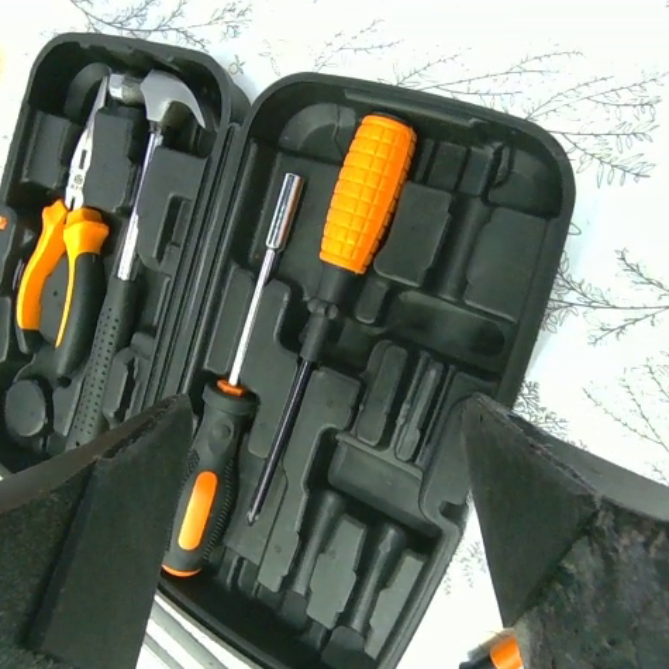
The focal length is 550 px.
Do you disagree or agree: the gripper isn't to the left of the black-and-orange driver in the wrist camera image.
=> agree
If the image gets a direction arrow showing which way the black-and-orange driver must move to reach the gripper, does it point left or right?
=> right
